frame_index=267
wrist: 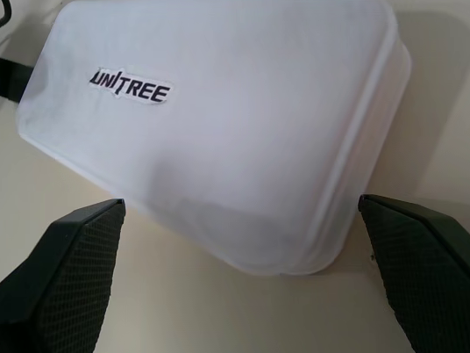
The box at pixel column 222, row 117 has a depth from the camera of 4.3 inches.
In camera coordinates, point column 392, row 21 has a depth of 3.6 inches.
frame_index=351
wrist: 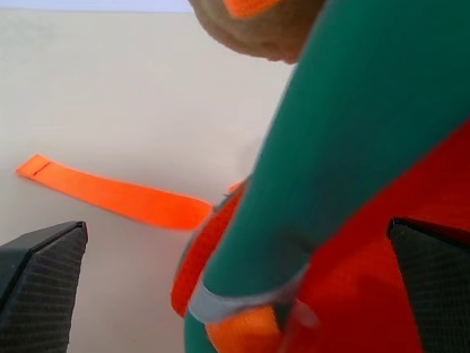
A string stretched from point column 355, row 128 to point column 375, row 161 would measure 0.4 inches.
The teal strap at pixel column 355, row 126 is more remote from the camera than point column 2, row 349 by 1.0 inches.
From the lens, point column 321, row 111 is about 3.2 inches away.
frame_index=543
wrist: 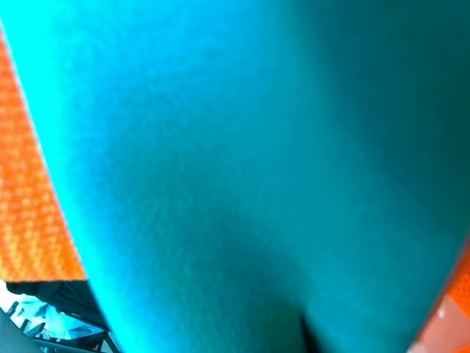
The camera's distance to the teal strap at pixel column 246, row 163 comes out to 2.2 inches.
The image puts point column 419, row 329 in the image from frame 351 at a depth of 3.5 inches.
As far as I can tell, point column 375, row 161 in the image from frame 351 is 3.6 inches from the camera.
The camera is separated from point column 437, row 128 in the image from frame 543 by 2.3 inches.
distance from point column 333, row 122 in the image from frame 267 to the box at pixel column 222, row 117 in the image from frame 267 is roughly 1.4 inches
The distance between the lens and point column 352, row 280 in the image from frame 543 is 2.4 inches.
